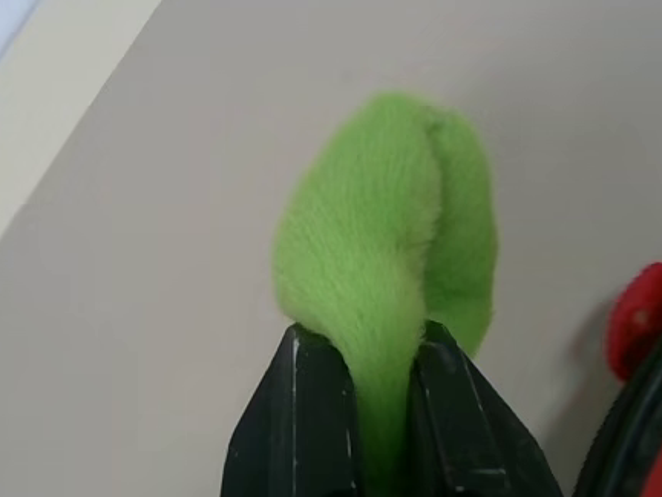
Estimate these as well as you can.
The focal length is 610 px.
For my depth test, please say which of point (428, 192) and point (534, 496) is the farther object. Point (428, 192).
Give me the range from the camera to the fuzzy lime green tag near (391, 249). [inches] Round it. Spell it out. Three inches.
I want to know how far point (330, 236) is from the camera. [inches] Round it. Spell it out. Three inches.
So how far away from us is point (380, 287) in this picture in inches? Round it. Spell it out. Three inches.
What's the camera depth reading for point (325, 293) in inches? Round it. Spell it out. Three inches.
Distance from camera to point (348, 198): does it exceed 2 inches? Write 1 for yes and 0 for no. 1
